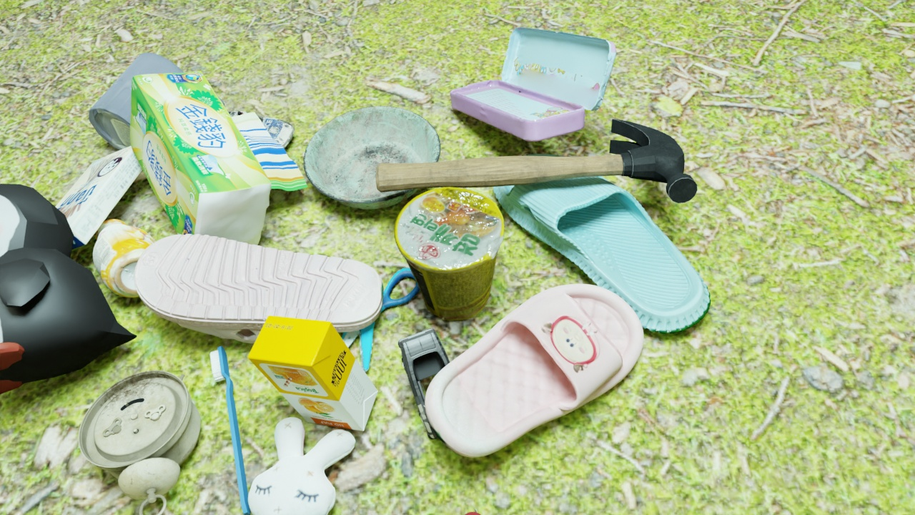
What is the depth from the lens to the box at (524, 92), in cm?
75.0
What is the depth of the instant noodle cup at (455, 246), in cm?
62.5
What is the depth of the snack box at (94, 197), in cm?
73.7
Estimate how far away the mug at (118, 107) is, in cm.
82.3
